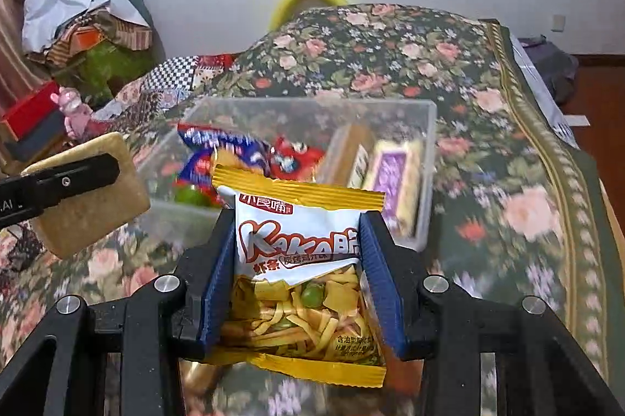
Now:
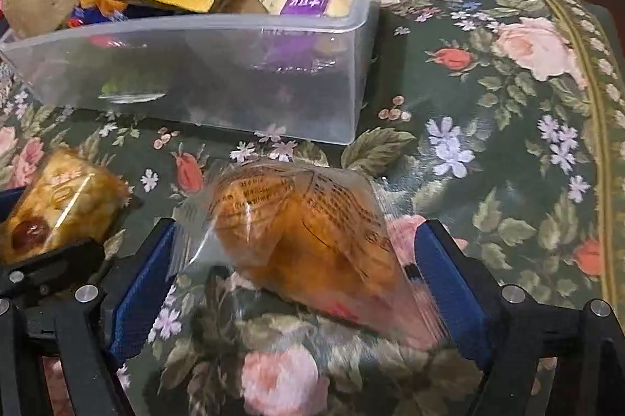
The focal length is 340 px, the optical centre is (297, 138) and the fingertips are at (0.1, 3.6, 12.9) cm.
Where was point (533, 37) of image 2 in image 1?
[530, 205]
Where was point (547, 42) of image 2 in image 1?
[539, 207]
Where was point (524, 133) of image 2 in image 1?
[516, 278]
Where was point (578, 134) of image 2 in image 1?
[553, 273]
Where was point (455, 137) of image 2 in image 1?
[471, 286]
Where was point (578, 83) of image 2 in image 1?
[557, 237]
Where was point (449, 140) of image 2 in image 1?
[467, 288]
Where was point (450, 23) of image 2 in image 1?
[472, 199]
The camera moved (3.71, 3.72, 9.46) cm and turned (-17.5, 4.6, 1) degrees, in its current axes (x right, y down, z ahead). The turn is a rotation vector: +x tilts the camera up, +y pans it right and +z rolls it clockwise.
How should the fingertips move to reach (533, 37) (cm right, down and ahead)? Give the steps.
Same point in image 1: (530, 205)
Lens distortion: too large to triangulate
Estimated depth ≈ 15.5 cm
Right of the camera ≈ 13.6 cm
Down from the camera ≈ -5.8 cm
Offset = (right, down, depth) − fingertips = (13.6, -5.8, 15.5) − (0.1, 3.6, 12.9) = (13.5, -9.4, 2.6) cm
Is that point where the fingertips would close? no
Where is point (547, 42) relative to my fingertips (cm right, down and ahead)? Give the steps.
Same point in image 1: (539, 207)
Lens distortion: too large to triangulate
Estimated depth ≈ 15.1 cm
Right of the camera ≈ 14.4 cm
Down from the camera ≈ -5.5 cm
Offset = (right, down, depth) − fingertips = (14.4, -5.5, 15.1) − (0.1, 3.6, 12.9) = (14.3, -9.1, 2.2) cm
Is that point where the fingertips would close? no
